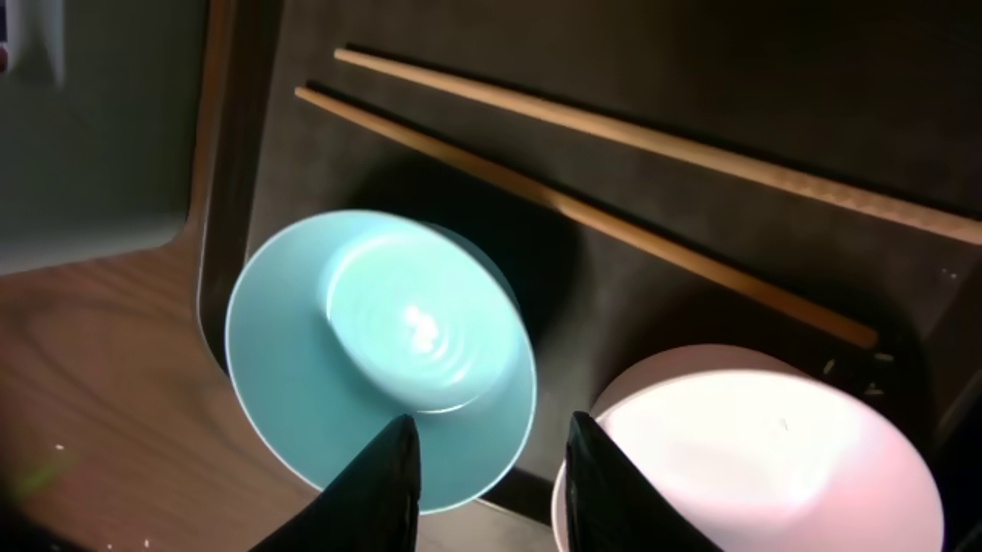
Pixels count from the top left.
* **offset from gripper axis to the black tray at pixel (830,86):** 12 cm right, 6 cm up.
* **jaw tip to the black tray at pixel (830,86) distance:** 17 cm.
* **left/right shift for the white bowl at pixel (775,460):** 12 cm right.
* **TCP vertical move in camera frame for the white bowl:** Down.
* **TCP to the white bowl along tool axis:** 8 cm.
